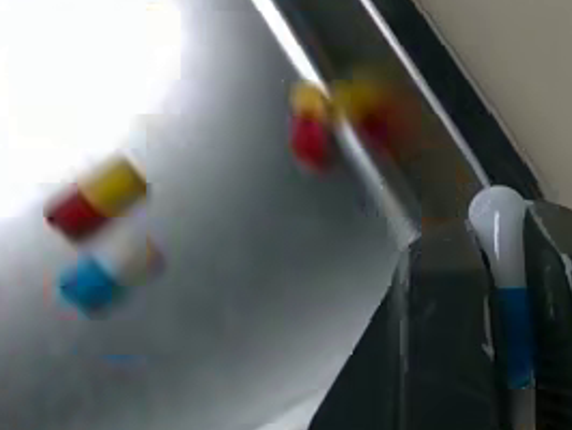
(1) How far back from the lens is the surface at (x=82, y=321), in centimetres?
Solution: About 20.3 cm.
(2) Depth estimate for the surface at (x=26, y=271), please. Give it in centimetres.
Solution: About 21.1 cm.
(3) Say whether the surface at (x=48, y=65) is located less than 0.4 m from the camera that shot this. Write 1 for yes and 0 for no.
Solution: 1
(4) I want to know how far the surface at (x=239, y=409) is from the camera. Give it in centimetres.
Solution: About 18.7 cm.
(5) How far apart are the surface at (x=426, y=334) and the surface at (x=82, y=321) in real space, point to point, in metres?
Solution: About 0.145 m.
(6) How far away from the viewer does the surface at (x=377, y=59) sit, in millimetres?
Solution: About 191 mm.
